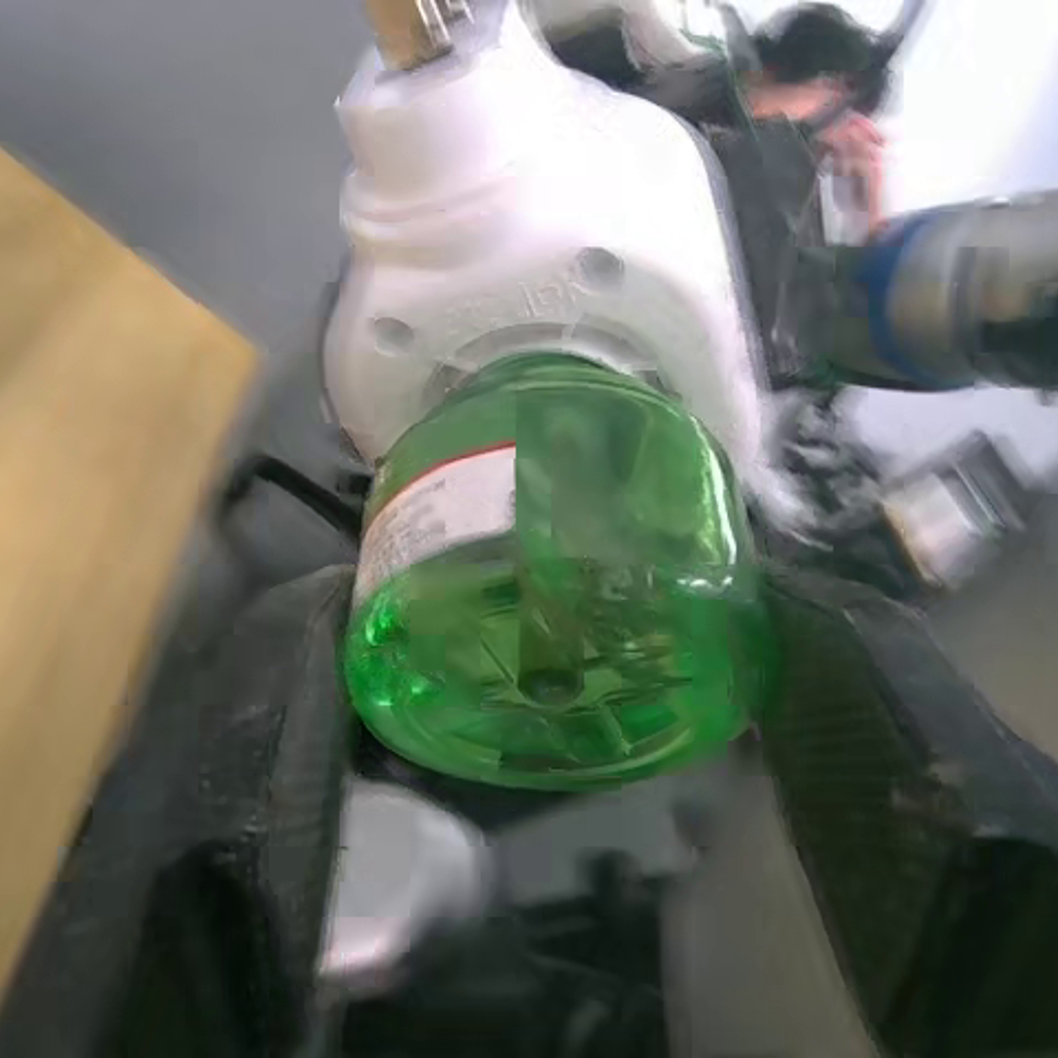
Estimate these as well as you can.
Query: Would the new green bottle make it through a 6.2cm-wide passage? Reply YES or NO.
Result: YES
